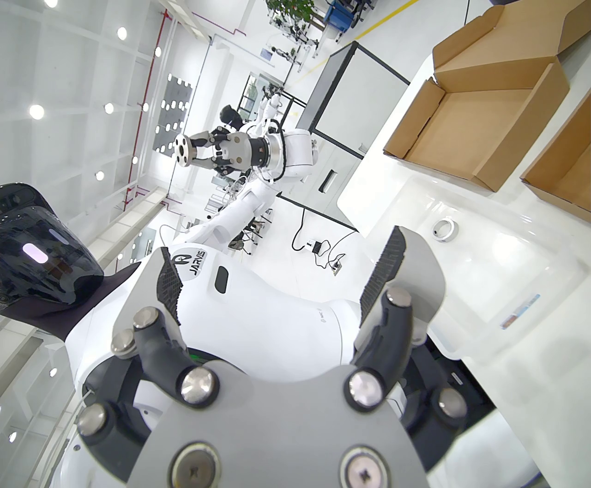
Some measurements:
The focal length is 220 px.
The camera is separated from point (301, 243) by 297 centimetres.
The distance separating point (265, 51) and point (56, 229) is roughly 626 centimetres.
The estimated depth of point (169, 83) from the camera is 531 centimetres.
Looking at point (265, 51) and point (142, 212), the one further back is point (142, 212).
